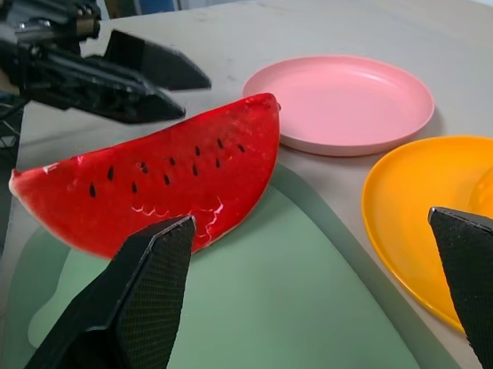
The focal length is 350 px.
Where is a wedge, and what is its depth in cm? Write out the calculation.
Location: (152, 179)
Edges: (47, 228), (277, 157)
Size in pixels = √((277 − 47)² + (228 − 157)²) = 241 px
Real size ≈ 14.2 cm
Depth = focal length × real size / size in pixels = 350 × 14.2 / 241 = 20.6 cm
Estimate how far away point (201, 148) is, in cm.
21.6
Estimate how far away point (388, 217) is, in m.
0.242
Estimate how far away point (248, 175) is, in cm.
23.6
